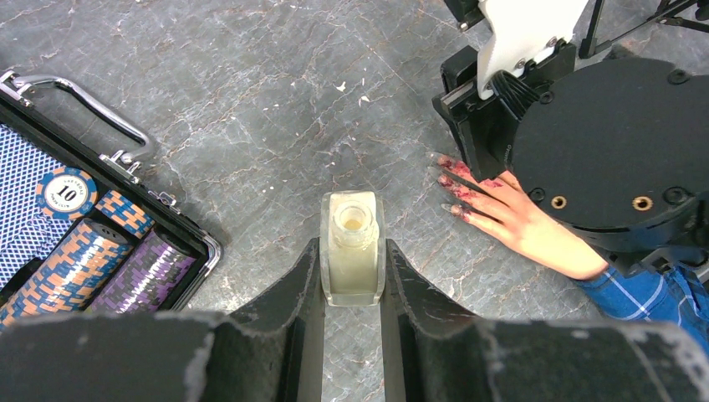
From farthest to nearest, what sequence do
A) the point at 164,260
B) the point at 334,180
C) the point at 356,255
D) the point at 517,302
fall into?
the point at 517,302, the point at 334,180, the point at 164,260, the point at 356,255

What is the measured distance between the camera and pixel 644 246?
131 millimetres

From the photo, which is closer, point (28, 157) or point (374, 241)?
point (374, 241)

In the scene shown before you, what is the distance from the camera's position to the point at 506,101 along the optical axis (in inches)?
7.45

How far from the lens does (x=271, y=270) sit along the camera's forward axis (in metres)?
0.32

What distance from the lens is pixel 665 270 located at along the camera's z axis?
0.564 ft

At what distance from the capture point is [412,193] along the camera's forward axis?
35.3cm

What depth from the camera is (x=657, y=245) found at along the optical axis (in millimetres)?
133

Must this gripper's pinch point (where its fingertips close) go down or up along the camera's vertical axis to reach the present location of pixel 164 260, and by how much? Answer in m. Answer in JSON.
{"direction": "down", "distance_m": 0.024}

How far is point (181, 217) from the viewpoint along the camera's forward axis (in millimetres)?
280

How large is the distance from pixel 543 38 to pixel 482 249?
222 millimetres

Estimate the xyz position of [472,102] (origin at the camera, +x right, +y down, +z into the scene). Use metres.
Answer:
(0.061, -0.054, 0.197)

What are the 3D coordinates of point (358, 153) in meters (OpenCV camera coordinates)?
(-0.002, -0.046, 0.346)

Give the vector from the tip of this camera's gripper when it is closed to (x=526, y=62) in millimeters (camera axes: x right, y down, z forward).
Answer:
(91, -94, 44)

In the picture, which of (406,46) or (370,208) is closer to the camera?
(370,208)

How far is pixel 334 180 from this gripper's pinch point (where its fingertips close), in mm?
195

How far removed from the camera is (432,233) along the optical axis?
1.157 feet

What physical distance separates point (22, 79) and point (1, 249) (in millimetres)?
128

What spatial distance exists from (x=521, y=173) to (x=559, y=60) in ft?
0.37

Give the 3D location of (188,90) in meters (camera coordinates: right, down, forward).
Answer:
(-0.154, -0.100, 0.322)

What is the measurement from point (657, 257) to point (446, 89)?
0.14 meters

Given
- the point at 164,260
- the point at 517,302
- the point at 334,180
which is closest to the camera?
the point at 164,260

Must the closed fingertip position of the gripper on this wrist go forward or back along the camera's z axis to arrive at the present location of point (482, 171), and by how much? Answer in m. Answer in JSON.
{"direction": "forward", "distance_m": 0.097}

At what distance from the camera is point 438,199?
1.172 ft

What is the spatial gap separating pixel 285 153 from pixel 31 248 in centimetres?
20.3

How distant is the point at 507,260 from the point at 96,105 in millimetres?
399
